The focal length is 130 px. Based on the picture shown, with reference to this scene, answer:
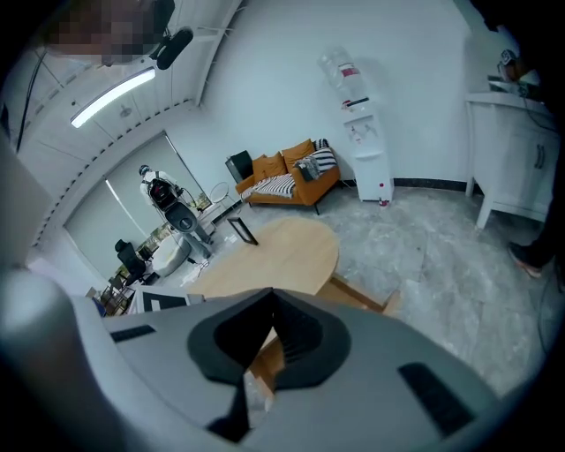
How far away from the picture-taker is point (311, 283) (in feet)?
1.057

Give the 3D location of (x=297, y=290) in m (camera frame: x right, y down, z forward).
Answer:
(0.058, 0.166, 0.325)

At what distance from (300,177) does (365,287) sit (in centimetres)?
96.1

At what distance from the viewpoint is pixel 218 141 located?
270.5 centimetres

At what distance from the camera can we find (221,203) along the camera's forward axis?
3057 millimetres

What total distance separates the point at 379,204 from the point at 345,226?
39.4 centimetres

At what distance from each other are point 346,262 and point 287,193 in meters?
0.874

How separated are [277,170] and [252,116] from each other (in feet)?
3.231

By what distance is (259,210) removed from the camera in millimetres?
2303

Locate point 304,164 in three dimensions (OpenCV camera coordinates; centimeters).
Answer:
(25.0, -53.9, 110.0)

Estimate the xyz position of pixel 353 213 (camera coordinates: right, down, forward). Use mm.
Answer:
(700, -115, 1101)

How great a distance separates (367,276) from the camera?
0.639 metres

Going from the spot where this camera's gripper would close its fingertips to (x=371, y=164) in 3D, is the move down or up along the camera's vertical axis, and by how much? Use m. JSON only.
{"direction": "up", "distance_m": 0.541}

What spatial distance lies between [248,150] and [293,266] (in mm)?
2620

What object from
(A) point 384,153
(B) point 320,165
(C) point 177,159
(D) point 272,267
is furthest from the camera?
(C) point 177,159

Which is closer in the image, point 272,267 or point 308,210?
point 272,267

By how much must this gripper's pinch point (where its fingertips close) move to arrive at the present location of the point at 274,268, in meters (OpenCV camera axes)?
(0.002, 0.087, 0.319)

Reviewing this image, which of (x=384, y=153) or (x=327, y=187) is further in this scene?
(x=327, y=187)

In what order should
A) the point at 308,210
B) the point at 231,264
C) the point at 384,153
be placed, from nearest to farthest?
the point at 231,264, the point at 384,153, the point at 308,210

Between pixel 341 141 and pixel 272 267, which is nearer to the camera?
pixel 272 267

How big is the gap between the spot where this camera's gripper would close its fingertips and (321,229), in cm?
40.6

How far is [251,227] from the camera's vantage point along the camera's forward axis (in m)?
1.908

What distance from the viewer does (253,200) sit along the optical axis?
215.6cm

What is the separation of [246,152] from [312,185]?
1894mm

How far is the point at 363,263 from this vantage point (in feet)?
2.340

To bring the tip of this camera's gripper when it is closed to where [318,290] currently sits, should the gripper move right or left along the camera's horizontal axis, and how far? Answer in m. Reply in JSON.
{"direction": "right", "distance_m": 0.110}

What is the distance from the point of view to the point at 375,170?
87.8 cm
